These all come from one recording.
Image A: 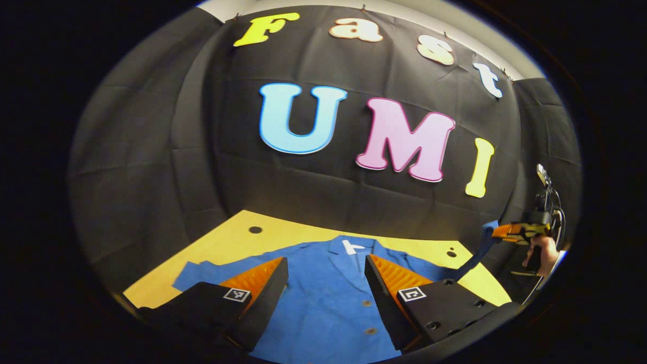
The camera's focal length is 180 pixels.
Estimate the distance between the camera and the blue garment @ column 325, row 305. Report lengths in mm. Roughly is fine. ~295 mm.
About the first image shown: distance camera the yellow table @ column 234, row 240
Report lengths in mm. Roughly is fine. ~508 mm.
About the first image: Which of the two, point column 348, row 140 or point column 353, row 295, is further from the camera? Point column 348, row 140.
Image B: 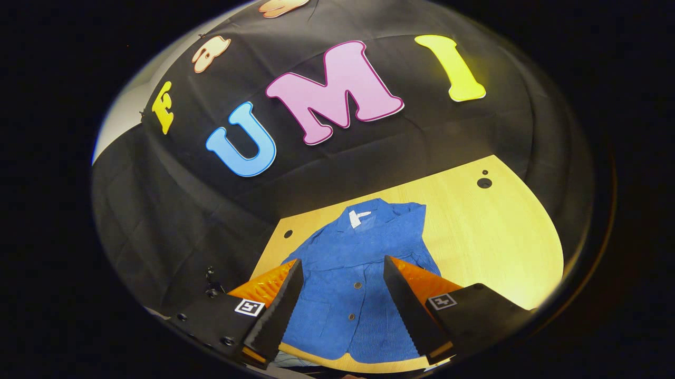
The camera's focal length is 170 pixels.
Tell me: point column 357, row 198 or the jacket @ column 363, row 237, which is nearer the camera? The jacket @ column 363, row 237.
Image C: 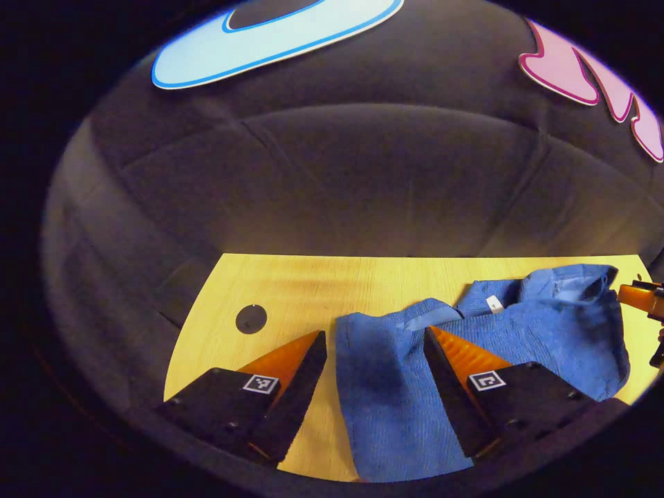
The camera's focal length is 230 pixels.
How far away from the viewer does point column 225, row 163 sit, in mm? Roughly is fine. ~216 mm.
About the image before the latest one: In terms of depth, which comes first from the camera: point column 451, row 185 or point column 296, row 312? Point column 296, row 312.
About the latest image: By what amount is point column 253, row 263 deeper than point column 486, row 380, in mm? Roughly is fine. ~349 mm.
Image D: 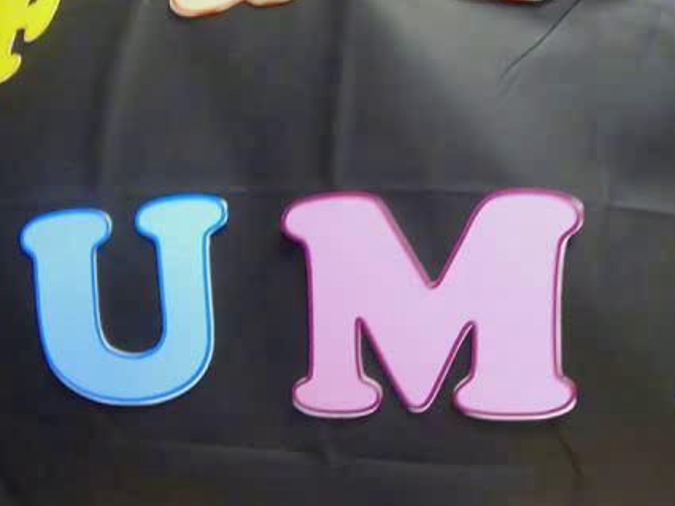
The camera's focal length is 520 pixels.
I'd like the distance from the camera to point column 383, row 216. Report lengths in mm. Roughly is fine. ~617 mm.
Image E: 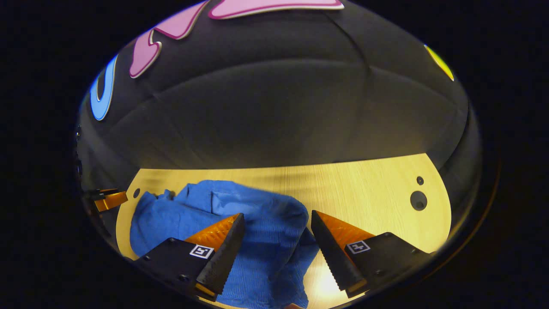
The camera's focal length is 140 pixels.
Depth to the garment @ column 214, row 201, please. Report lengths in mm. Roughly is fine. ~237 mm.
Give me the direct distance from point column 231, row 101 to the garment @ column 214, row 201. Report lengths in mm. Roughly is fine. ~207 mm.
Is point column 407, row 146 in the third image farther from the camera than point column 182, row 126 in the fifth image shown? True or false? False.
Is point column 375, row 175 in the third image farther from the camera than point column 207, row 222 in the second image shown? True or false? False.
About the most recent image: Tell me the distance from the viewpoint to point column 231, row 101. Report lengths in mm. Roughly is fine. ~177 mm.
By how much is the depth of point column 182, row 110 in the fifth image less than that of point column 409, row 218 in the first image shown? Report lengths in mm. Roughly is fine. 471 mm.
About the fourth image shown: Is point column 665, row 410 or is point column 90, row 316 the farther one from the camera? Point column 90, row 316.
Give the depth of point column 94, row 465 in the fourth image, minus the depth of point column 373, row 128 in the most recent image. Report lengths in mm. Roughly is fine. 462 mm.
